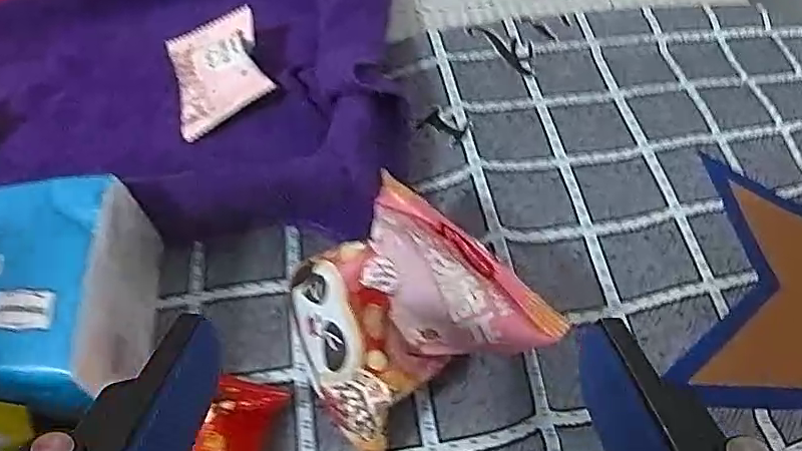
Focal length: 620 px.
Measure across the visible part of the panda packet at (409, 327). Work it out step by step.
Real span ≈ 7.3 cm
Opposite edges: (330, 414), (483, 246)
Span in the image = sqrt((483 - 330)^2 + (414 - 246)^2) = 227 px
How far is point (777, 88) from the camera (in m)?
0.300
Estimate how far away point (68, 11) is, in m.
0.376
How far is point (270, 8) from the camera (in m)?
0.367
